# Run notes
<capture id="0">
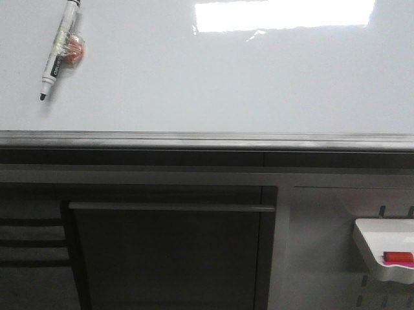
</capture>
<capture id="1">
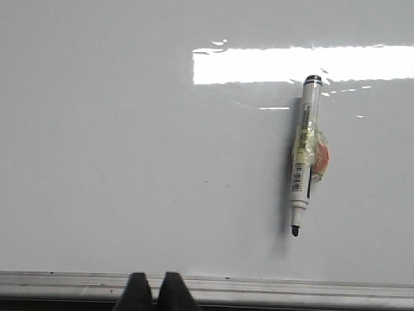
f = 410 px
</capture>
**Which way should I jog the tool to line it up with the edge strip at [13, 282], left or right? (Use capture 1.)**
left

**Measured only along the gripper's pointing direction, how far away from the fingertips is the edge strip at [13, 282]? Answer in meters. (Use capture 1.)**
0.181

